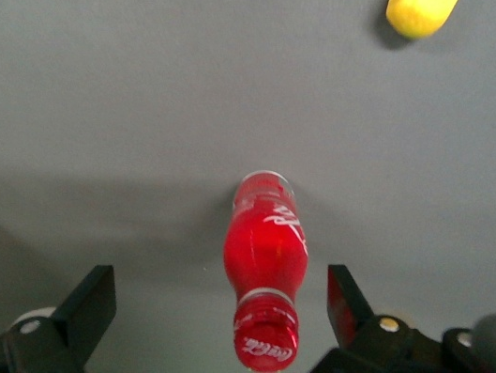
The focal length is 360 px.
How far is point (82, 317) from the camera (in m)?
0.112
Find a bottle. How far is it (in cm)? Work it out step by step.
Pixel: (265, 271)
Edges: (225, 271), (306, 271)
Size in pixels = 306 - 225 = 81 px
Real size: about 4.3 cm
Distance from the camera = focal length * real size / size in pixels = 360 * 4.3 / 81 = 19.1 cm
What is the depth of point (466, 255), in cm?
33.5
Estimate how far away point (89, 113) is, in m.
0.318
